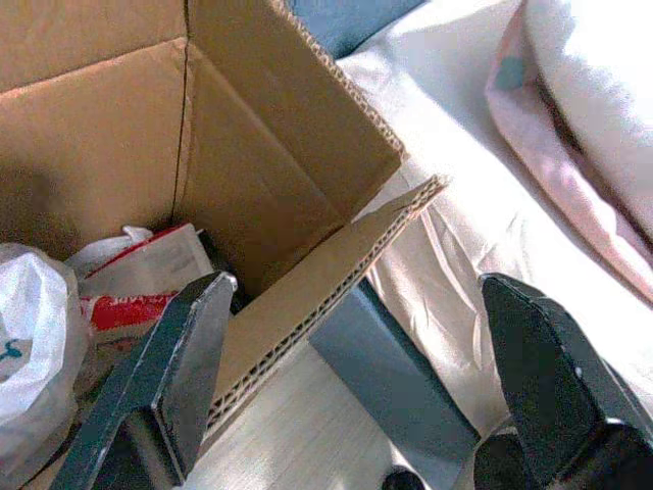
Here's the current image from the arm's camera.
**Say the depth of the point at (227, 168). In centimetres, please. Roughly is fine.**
37 cm

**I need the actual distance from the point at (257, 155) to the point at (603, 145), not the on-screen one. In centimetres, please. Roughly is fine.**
24 cm

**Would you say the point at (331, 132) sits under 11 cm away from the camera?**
no

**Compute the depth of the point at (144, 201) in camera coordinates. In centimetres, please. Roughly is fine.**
43 cm

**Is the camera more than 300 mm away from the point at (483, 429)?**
yes

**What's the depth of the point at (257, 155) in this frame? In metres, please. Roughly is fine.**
0.33 m

